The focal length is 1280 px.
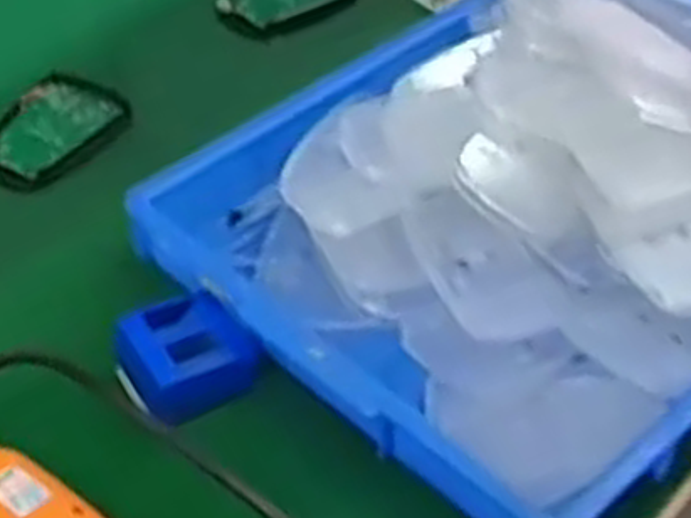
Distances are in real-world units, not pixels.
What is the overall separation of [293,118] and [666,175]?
0.674 ft

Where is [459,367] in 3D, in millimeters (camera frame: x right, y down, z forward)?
(55, 52, 622)

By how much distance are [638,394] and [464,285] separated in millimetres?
104

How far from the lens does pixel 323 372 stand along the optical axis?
582mm

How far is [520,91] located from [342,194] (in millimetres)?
118

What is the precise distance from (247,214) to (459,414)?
0.578 ft

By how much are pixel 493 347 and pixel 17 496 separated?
237 millimetres

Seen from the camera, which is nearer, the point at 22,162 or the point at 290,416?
the point at 290,416

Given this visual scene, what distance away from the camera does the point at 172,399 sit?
23.71 inches

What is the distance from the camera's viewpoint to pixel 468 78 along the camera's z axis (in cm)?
74.2

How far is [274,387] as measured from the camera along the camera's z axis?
2.057ft

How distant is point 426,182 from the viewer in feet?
2.304

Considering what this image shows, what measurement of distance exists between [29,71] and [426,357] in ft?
1.784

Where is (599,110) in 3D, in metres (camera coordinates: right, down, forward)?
(0.133, -0.078, 0.682)

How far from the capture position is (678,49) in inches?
29.27

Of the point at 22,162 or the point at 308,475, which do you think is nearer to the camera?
the point at 308,475

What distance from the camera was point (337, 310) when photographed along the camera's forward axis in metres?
0.647

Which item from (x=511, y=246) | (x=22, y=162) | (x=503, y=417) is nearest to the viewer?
(x=503, y=417)

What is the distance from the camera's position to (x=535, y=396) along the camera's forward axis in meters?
0.614

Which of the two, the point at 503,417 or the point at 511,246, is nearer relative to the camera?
the point at 503,417

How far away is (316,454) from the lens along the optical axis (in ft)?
2.060

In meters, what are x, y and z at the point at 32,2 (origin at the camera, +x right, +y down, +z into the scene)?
(-0.250, -0.205, 1.019)

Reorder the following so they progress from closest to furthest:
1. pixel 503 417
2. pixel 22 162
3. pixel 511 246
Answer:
pixel 503 417 → pixel 511 246 → pixel 22 162
